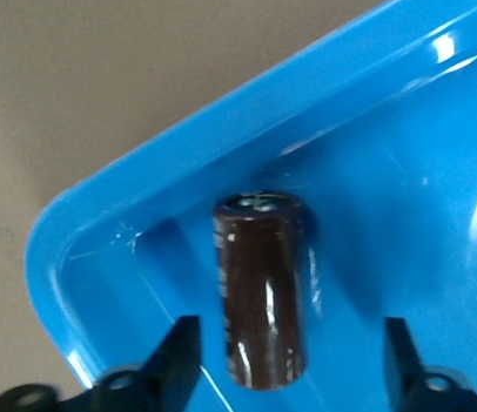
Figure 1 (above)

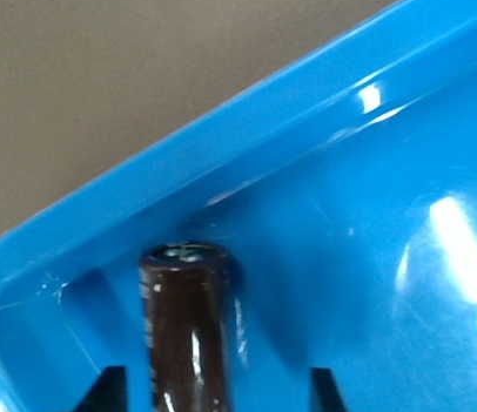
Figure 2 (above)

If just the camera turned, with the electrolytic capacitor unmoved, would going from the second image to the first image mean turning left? yes
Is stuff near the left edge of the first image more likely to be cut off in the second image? yes
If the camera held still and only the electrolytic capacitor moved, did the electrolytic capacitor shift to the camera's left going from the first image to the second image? yes
